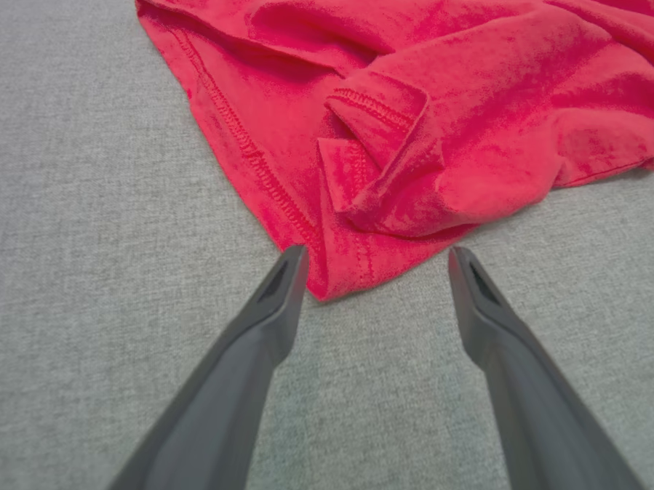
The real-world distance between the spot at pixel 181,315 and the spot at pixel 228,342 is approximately 6.0 cm.
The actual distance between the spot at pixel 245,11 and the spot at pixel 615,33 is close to 23.3 cm.
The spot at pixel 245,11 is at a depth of 21.0 cm.
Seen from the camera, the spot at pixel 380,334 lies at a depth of 12.7 cm.
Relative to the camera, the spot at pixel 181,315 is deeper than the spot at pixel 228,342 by 5.2 cm.
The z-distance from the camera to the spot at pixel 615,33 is 19.9 cm.
